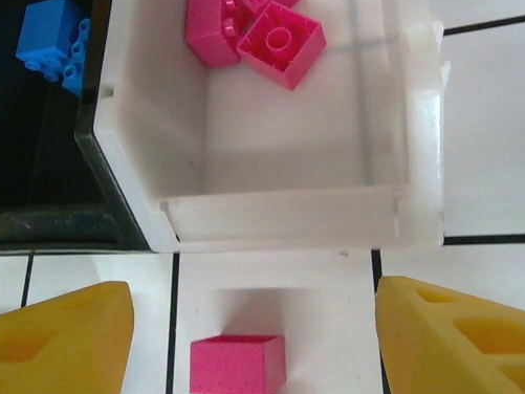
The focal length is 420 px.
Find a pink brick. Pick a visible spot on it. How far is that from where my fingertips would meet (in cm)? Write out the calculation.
Where the fingertips would meet: at (251, 301), depth ≈ 9.3 cm
Pink brick: at (230, 365), depth ≈ 16.0 cm
Ahead = object depth − fingertip depth = 16.0 − 9.3 = 6.7 cm
Right of the fingertips ≈ -0.7 cm
Down from the fingertips ≈ 5.0 cm
Total distance = √(ahead² + right² + down²) = √(6.7² + (-0.7)² + 5.0²) = 8.4 cm
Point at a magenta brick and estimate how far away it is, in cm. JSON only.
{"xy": [216, 21], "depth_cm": 21.1}
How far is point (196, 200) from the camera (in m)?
0.17
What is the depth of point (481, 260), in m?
0.17
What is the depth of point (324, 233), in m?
0.16
